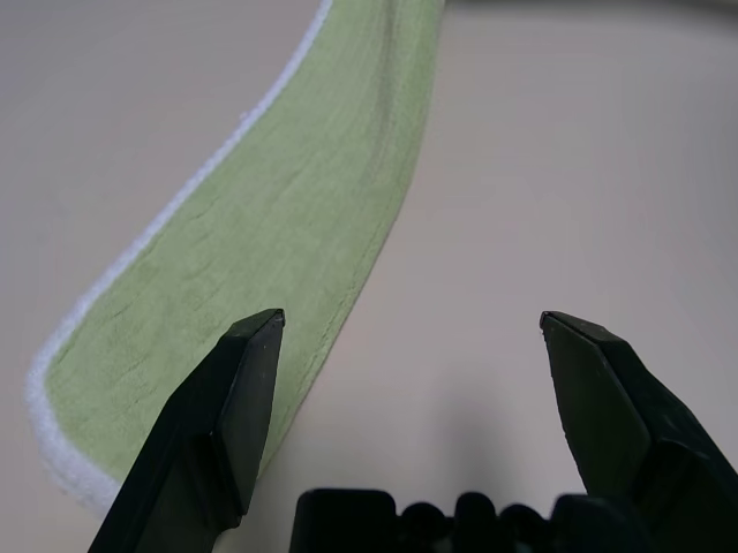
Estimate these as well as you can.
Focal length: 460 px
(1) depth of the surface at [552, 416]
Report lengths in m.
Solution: Somewhere near 0.180 meters.
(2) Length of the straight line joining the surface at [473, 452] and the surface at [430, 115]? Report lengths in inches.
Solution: It's about 8.6 inches.
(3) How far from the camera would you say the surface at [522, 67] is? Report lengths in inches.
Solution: The camera is 12.9 inches from the surface at [522, 67].
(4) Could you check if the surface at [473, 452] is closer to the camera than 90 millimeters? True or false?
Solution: False
